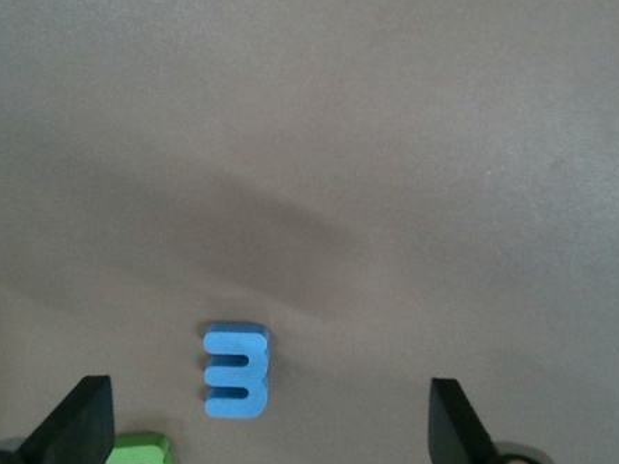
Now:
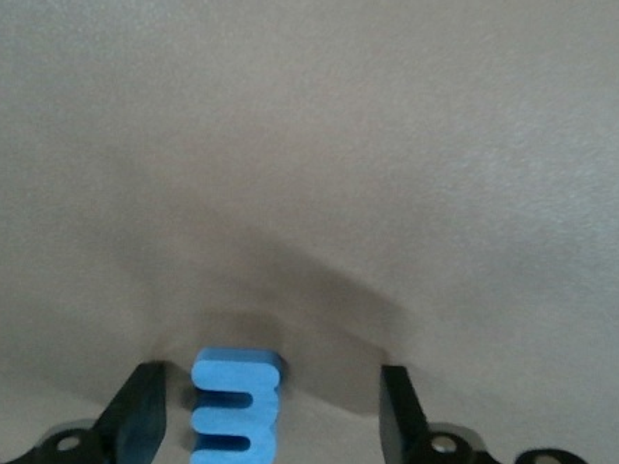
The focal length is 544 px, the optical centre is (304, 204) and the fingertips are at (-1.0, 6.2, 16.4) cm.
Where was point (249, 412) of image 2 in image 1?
[246, 369]
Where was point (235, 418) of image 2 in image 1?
[236, 374]
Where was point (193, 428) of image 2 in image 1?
[206, 382]
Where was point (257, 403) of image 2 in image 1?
[252, 362]
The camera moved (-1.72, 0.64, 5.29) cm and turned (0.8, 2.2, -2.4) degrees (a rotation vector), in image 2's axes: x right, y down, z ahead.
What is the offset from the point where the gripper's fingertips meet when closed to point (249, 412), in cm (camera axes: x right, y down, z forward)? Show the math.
In image 1: (246, 369)
Lens distortion: small
Without the rotation = (246, 369) rotated by (-0.8, -2.2, 2.4) degrees = (217, 375)
Shift in y = 375 - 412 = -37 px
Pixels from centre = 375 - 204 = 171 px
Depth = (focal length * move down - pixels from centre * move ahead) / shift = (544 * 0.64 - 171 * 5.29) / (-37) = (348.16 - 904.59) / (-37) = -556.43 / (-37) = 15.0 cm
Right of the camera = (x - centre x) * depth / focal length = (249 - 304) * 15.0 / 544 = -1.5 cm
Down from the camera = (y - centre y) * depth / focal length = (412 - 204) * 15.0 / 544 = 5.7 cm
From the fingertips = (right, down, depth) - fingertips = (-1.5, 5.7, 15.0) - (-1.0, 6.2, 16.4) = (-0.5, -0.5, -1.4) cm
Would the fingertips close on that exact spot? yes
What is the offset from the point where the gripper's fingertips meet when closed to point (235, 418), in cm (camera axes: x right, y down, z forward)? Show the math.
In image 1: (236, 374)
Lens distortion: small
Without the rotation = (236, 374) rotated by (-0.8, -2.2, 2.4) degrees = (207, 380)
Shift in y = 380 - 418 = -38 px
Pixels from centre = 380 - 204 = 176 px
Depth = (focal length * move down - pixels from centre * move ahead) / shift = (544 * 0.64 - 176 * 5.29) / (-38) = (348.16 - 931.04) / (-38) = -582.88 / (-38) = 15.3 cm
Right of the camera = (x - centre x) * depth / focal length = (235 - 304) * 15.3 / 544 = -1.9 cm
Down from the camera = (y - centre y) * depth / focal length = (418 - 204) * 15.3 / 544 = 6.0 cm
From the fingertips = (right, down, depth) - fingertips = (-1.9, 6.0, 15.3) - (-1.0, 6.2, 16.4) = (-0.9, -0.2, -1.1) cm
Would the fingertips close on that exact spot? yes
